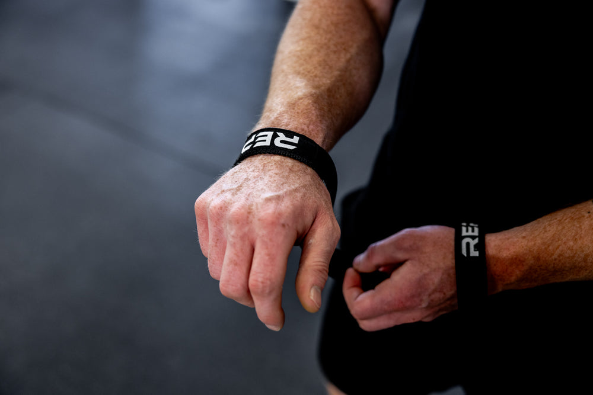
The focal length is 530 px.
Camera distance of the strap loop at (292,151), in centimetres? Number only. 39.7
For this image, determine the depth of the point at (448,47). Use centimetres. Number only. 48.4
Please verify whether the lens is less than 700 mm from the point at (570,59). Yes.
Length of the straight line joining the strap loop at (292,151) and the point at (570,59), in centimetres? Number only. 24.1
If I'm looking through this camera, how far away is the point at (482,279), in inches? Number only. 17.3
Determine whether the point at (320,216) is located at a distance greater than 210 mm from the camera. Yes.
